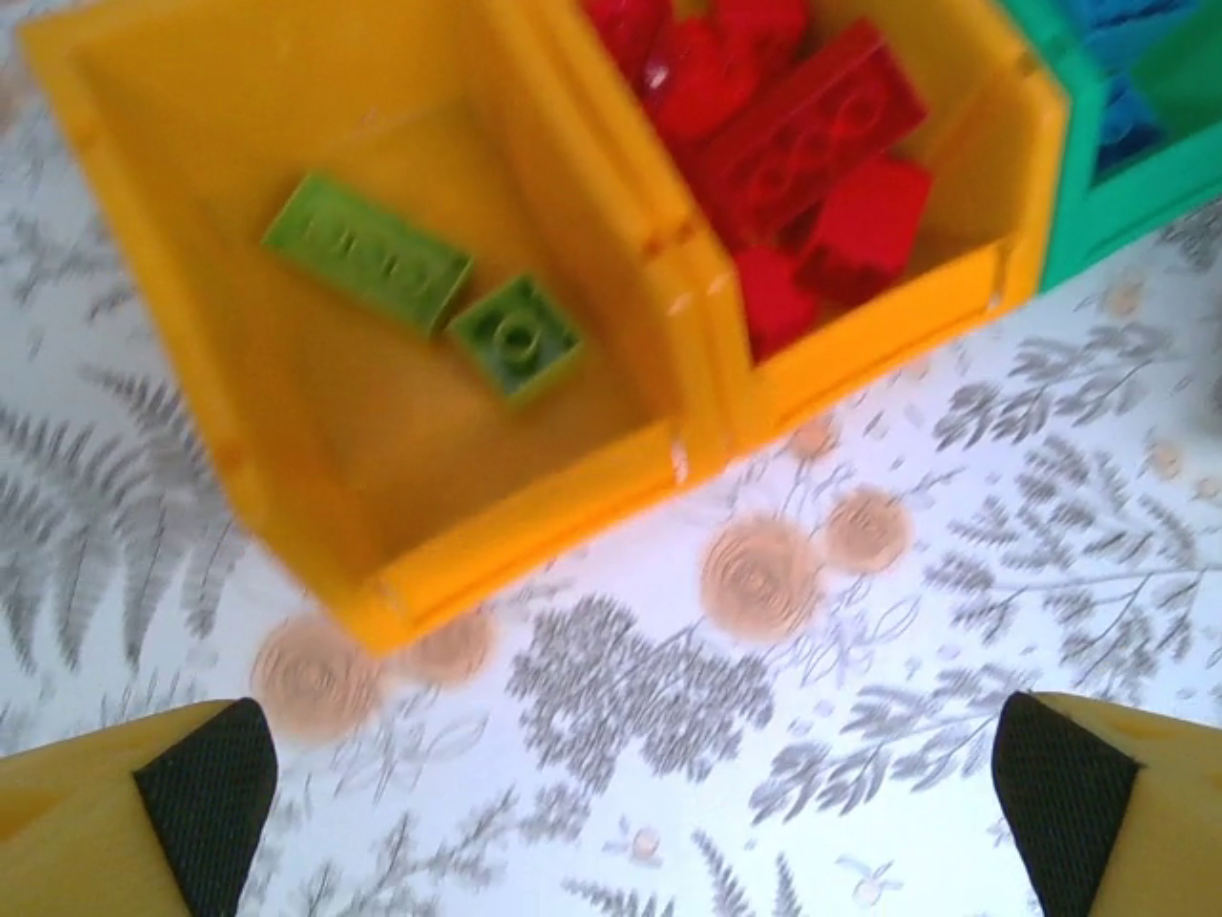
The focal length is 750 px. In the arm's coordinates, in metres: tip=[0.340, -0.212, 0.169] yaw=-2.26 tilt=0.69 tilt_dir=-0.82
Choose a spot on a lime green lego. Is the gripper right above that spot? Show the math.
Lime green lego: at (329, 230)
Going straight down, the gripper lands at: (580, 671)
Error right in the picture ~ -0.085 m
Error up in the picture ~ 0.145 m
Picture right, in the arm's axes = (cos(yaw), sin(yaw)) = (cos(-2.26), sin(-2.26)) = (-0.636, -0.772)
Picture up, in the arm's axes = (-sin(yaw), cos(yaw)) = (0.772, -0.636)
Move = error right * picture right + error up * picture up = -0.085 * (-0.636, -0.772) + 0.145 * (0.772, -0.636) = (0.166, -0.027) m
Target = tip + move = (0.340, -0.212) + (0.166, -0.027) = (0.506, -0.239) m
Length of the move = sqrt(0.166**2 + (-0.027)**2) = 0.168 m
Lined up (within 0.02 m)? 0.168 >= 0.02, so no
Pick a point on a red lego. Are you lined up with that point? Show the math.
Red lego: at (846, 104)
Going straight down, the gripper lands at: (580, 671)
Error right in the picture ~ 0.078 m
Error up in the picture ~ 0.165 m
Picture right, in the arm's axes = (cos(yaw), sin(yaw)) = (cos(-2.26), sin(-2.26)) = (-0.636, -0.772)
Picture up, in the arm's axes = (-sin(yaw), cos(yaw)) = (0.772, -0.636)
Move = error right * picture right + error up * picture up = 0.078 * (-0.636, -0.772) + 0.165 * (0.772, -0.636) = (0.078, -0.165) m
Target = tip + move = (0.340, -0.212) + (0.078, -0.165) = (0.418, -0.377) m
Length of the move = sqrt(0.078**2 + (-0.165)**2) = 0.183 m
Lined up (within 0.02 m)? 0.183 >= 0.02, so no
